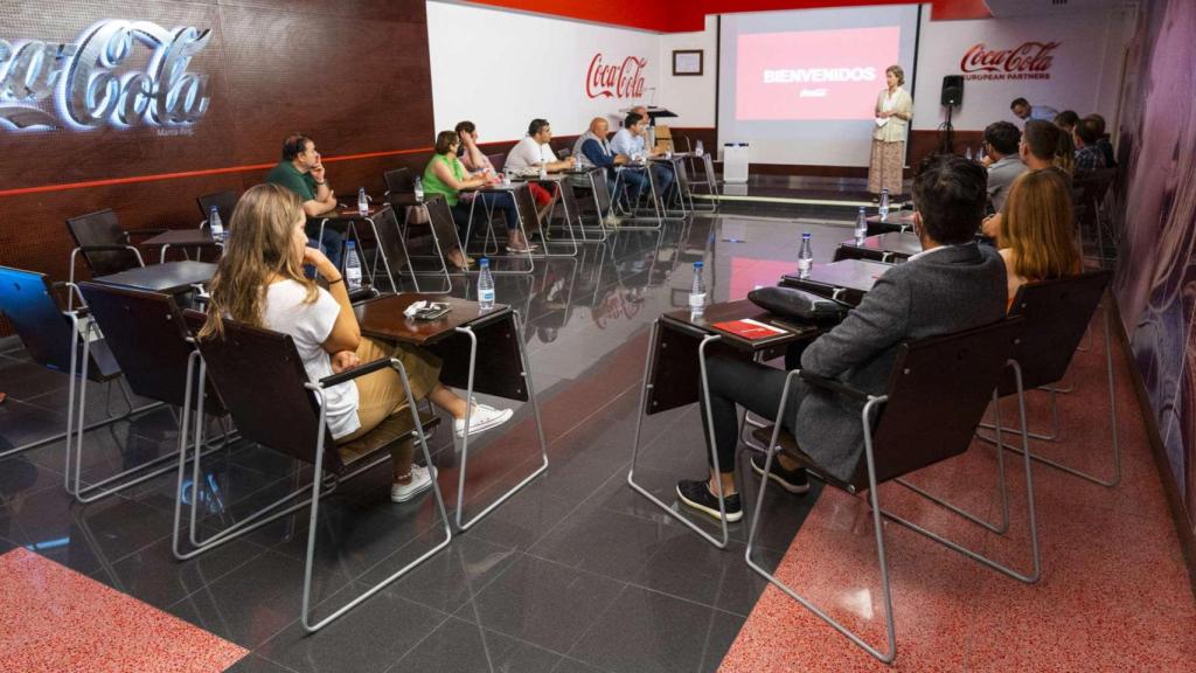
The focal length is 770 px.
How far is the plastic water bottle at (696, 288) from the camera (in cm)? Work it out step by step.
Endpoints: (697, 261), (697, 316)
Real span ≈ 20.9 cm
Apparent span = 316 − 261 = 55 px
Depth = focal length × real span ÷ apparent span = 770 × 20.9 ÷ 55 = 292.6 cm
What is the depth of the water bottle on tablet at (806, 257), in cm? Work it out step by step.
Endpoints: (808, 232), (803, 277)
Real span ≈ 21.5 cm
Apparent span = √((808 − 803)² + (277 − 232)²) = 45 px
Depth = focal length × real span ÷ apparent span = 770 × 21.5 ÷ 45 = 367.9 cm
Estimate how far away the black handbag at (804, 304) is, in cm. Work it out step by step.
Endpoints: (749, 291), (843, 318)
Real span ≈ 32.8 cm
Apparent span = √((843 − 749)² + (318 − 291)²) = 98 px
Depth = focal length × real span ÷ apparent span = 770 × 32.8 ÷ 98 = 257.7 cm
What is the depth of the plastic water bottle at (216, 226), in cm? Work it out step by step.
Endpoints: (211, 206), (220, 243)
Real span ≈ 24.4 cm
Apparent span = √((220 − 211)² + (243 − 206)²) = 38 px
Depth = focal length × real span ÷ apparent span = 770 × 24.4 ÷ 38 = 494.4 cm
